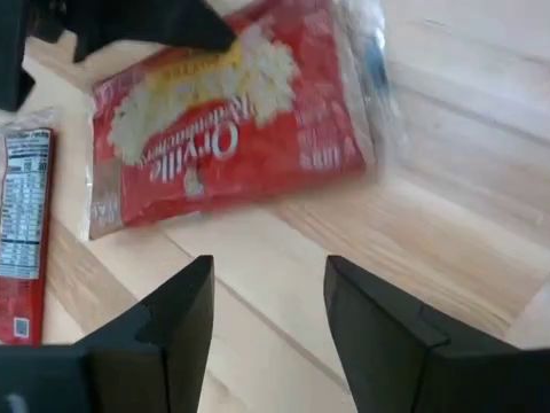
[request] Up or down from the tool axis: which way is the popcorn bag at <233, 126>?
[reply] up
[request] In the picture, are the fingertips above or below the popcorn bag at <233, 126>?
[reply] below
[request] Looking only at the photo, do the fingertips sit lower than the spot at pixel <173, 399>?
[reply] no
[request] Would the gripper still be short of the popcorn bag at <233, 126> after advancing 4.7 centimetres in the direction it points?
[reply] yes
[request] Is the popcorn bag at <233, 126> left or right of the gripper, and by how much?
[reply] left 0.4 inches
